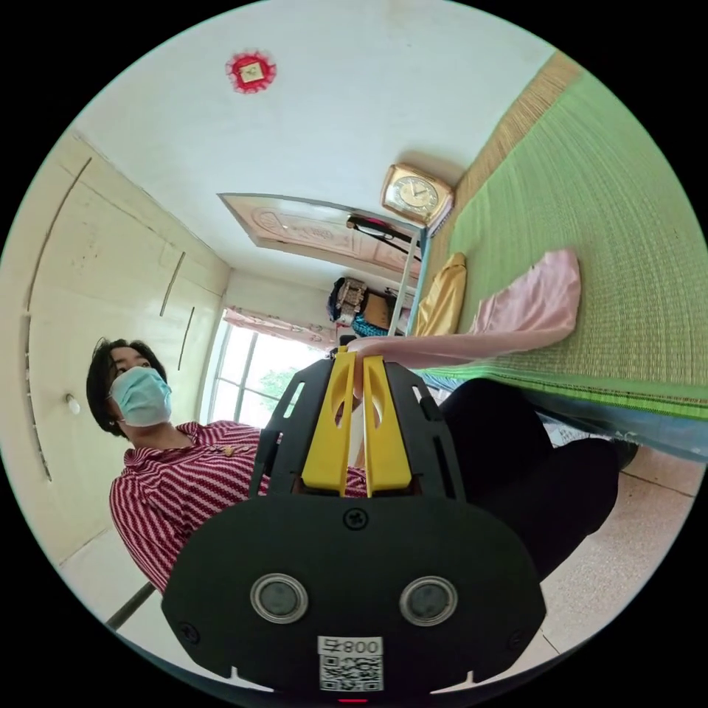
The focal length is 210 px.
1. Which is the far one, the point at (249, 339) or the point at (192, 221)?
the point at (249, 339)
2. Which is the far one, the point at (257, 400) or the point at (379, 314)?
the point at (257, 400)
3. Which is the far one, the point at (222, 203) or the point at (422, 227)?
the point at (222, 203)
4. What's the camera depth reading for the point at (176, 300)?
2.55 m
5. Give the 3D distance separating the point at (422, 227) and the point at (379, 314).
1.84 m
